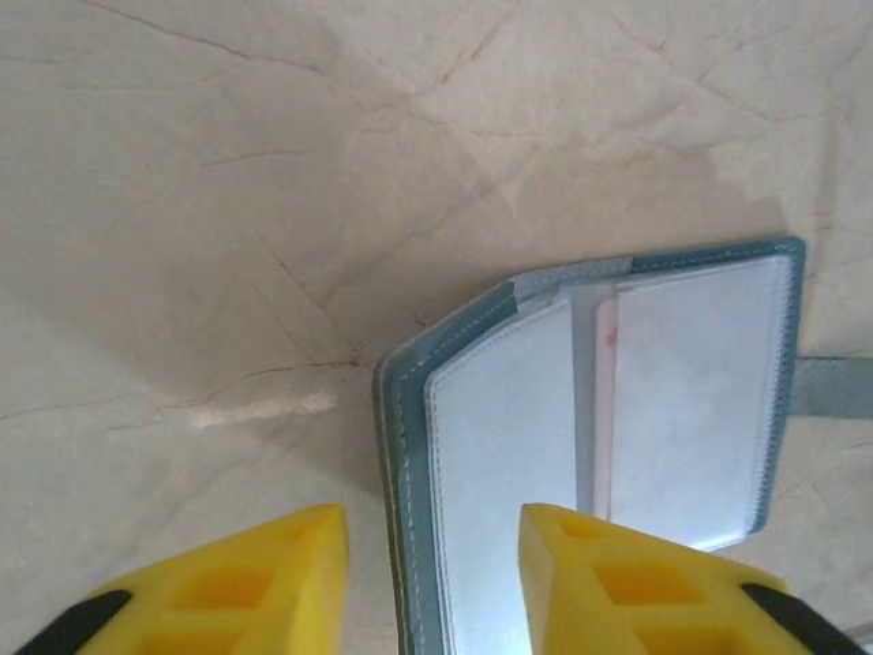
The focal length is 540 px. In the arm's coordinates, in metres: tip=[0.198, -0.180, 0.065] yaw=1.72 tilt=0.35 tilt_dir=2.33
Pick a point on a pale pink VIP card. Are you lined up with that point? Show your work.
Pale pink VIP card: pixel (607, 313)
Going straight down, the gripper lands at: (375, 414)
Gap right in the image ≈ 0.058 m
Gap up in the image ≈ 0.026 m
Image right, in the arm's axes = (cos(yaw), sin(yaw)) = (cos(1.72), sin(1.72)) = (-0.149, 0.989)
Image up, in the arm's axes = (-sin(yaw), cos(yaw)) = (-0.989, -0.149)
Move = gap right · image right + gap up · image up = 0.058 · (-0.149, 0.989) + 0.026 · (-0.989, -0.149) = (-0.034, 0.053) m
Goal = tip + move = (0.198, -0.180) + (-0.034, 0.053) = (0.164, -0.127) m
Length of the move = √((-0.034)² + 0.053²) = 0.063 m
Lined up (within 0.02 m)? 0.063 ≥ 0.02, so no
